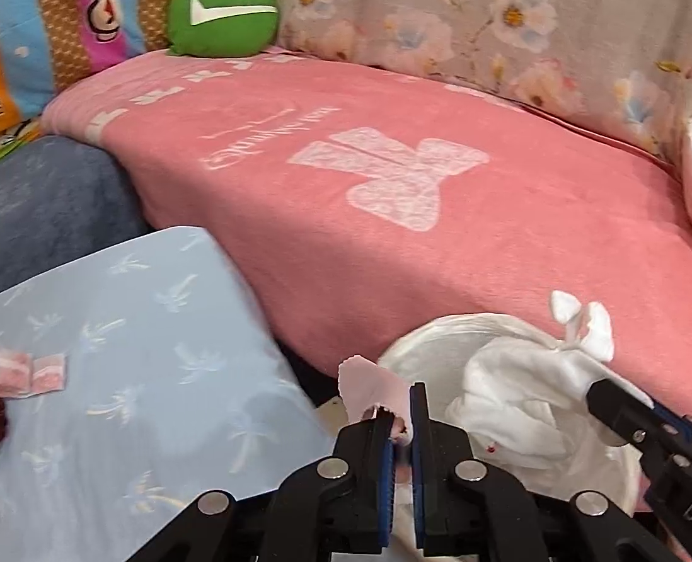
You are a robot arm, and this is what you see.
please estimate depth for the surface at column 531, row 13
Around 63.8 cm
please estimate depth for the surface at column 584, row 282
Around 36.9 cm
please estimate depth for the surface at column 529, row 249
Around 40.4 cm
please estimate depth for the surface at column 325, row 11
Around 89.4 cm
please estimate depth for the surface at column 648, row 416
Around 11.4 cm
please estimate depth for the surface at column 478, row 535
Around 6.4 cm
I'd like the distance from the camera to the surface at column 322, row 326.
Around 48.4 cm
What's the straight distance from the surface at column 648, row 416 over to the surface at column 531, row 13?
Around 88.3 cm
